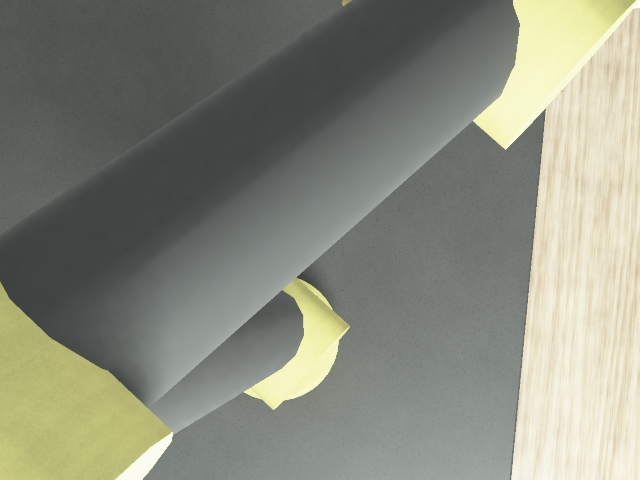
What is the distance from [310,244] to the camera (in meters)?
0.384

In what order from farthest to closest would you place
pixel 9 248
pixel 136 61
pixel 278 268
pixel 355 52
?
pixel 136 61, pixel 355 52, pixel 278 268, pixel 9 248

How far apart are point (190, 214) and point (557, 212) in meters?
1.549

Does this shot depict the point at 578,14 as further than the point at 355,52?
Yes

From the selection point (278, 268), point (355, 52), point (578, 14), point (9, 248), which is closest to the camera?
point (9, 248)

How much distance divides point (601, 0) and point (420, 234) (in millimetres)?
655

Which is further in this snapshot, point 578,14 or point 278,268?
point 578,14

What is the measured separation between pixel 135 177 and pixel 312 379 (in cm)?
73.1

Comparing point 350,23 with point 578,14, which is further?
point 578,14

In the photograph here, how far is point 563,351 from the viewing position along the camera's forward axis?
180.8 cm

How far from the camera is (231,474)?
42.89 inches

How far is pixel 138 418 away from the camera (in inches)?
12.04

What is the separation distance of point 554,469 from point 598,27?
141.1cm

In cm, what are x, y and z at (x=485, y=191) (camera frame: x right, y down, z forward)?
(16.2, -4.7, 112.5)

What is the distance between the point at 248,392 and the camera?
42.03 inches

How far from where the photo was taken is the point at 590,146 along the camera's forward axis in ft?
6.078

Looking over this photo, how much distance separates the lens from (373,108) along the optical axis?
15.90 inches

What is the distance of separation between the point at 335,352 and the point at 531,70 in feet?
2.068

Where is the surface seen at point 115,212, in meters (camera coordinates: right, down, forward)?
(-0.060, -0.008, 0.339)

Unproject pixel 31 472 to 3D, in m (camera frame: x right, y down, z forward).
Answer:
(-0.069, 0.056, 0.276)

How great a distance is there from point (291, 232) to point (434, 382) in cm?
75.0

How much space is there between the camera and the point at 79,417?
290 mm

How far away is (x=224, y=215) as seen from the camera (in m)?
0.353
